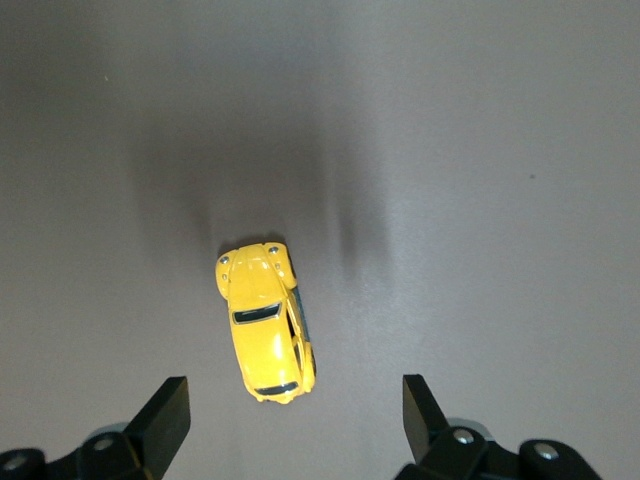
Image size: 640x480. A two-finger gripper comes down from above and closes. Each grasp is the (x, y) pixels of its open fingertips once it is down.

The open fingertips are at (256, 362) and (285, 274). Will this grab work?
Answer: No

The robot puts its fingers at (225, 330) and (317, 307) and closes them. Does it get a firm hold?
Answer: Yes

